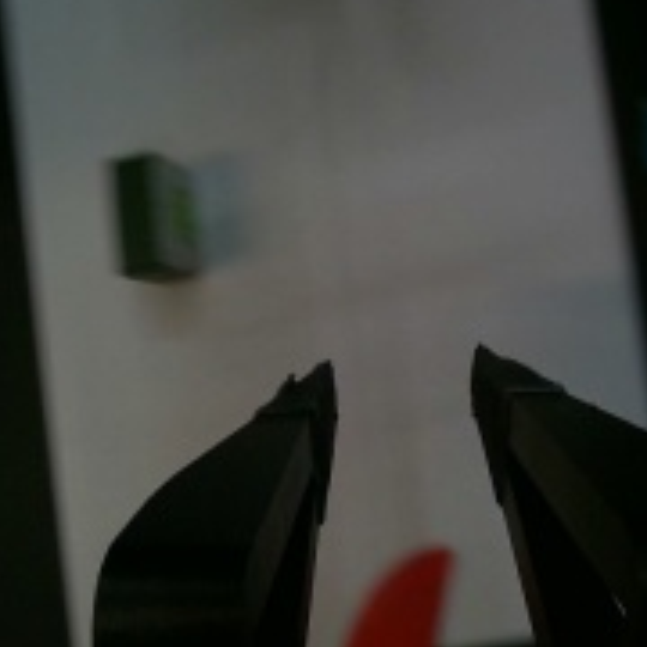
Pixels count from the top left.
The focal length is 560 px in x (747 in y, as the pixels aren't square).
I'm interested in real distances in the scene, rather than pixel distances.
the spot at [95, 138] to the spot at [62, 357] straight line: 8.2 centimetres
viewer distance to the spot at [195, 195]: 26.9 centimetres
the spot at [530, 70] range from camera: 23.5 centimetres
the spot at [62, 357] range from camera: 28.6 centimetres
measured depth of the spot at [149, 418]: 27.4 centimetres
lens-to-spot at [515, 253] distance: 23.4 centimetres
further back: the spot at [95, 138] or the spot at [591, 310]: the spot at [95, 138]
